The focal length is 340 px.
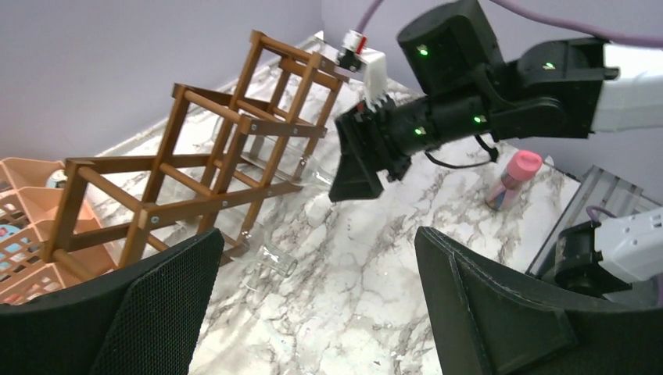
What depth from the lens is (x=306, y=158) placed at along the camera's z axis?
0.602m

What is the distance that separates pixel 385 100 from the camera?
1.278ft

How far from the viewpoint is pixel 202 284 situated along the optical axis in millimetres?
124

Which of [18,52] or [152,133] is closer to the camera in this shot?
[18,52]

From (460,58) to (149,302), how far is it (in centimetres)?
28.8

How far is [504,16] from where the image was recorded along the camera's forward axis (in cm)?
61.3

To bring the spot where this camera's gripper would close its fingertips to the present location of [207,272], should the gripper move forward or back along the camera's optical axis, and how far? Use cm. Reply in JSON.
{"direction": "back", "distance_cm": 1.9}

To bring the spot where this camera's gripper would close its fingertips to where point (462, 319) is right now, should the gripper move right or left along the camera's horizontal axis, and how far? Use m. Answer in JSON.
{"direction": "right", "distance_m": 0.045}

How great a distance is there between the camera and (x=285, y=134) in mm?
486

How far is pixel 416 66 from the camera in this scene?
0.304 m

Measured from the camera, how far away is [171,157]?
1.535ft

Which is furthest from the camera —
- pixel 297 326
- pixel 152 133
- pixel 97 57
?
pixel 152 133

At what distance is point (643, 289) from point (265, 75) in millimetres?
847

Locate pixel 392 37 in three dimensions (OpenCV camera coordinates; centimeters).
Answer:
(13.9, -37.0, 80.7)

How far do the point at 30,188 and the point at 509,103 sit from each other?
66.8 cm

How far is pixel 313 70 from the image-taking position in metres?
0.485

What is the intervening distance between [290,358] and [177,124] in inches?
13.92

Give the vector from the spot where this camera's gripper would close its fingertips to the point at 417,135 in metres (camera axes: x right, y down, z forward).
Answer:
(0.093, -0.076, 0.198)

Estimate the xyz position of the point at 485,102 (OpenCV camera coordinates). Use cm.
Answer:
(13.5, -7.9, 30.0)

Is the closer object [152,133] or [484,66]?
[484,66]

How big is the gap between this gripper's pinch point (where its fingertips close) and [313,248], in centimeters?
42.1

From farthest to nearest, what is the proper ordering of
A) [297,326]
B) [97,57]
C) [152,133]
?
[152,133] > [97,57] > [297,326]

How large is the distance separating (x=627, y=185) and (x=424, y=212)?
0.407 metres

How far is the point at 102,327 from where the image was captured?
70 mm

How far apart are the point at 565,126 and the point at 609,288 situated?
0.856ft

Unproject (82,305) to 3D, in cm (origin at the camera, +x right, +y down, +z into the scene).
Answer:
(-5.1, 2.3, 6.7)

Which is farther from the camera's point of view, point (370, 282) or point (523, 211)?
point (523, 211)
